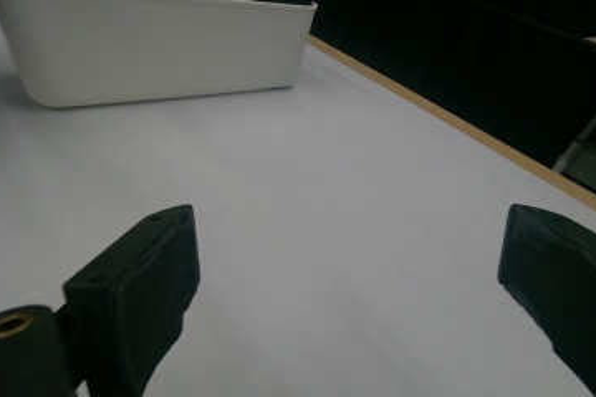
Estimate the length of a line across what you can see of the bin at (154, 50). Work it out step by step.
Physical span ≈ 25.9 cm
Opposite edges: (10, 53), (302, 53)
Span in pixels = 302 − 10 = 292 px
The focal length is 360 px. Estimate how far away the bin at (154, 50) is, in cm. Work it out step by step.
Distance from the camera = focal length × physical span / span in pixels = 360 × 25.9 / 292 = 31.9 cm
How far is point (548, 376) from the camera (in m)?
0.208
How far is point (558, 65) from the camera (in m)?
1.556
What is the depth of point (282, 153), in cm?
32.3
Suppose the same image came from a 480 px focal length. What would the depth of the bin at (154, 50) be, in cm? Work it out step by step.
Distance from the camera = focal length × physical span / span in pixels = 480 × 25.9 / 292 = 42.6 cm
